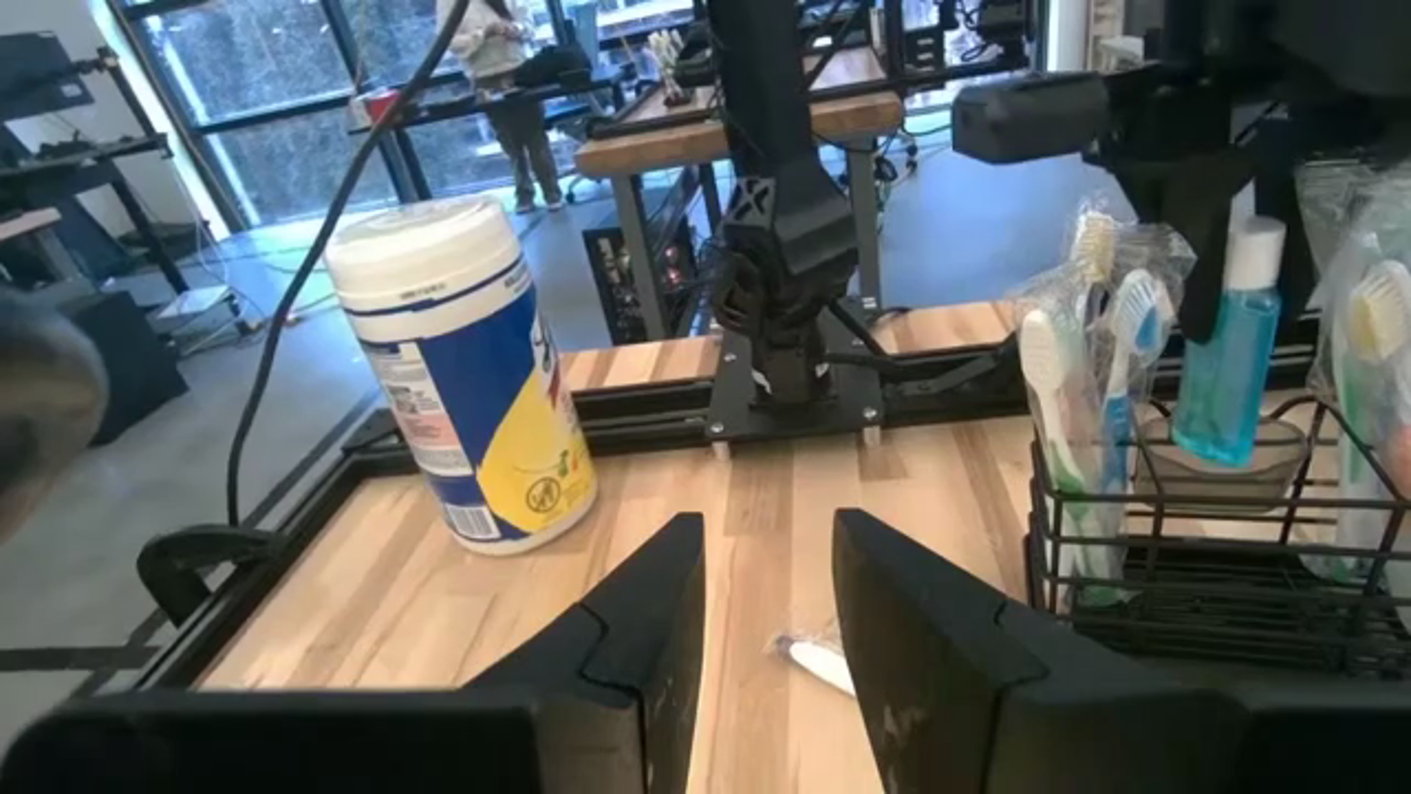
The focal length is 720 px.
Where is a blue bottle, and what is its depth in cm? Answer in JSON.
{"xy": [1224, 351], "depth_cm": 25.3}
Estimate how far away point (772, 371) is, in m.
0.503
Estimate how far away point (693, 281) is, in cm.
260.8
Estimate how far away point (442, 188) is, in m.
4.604
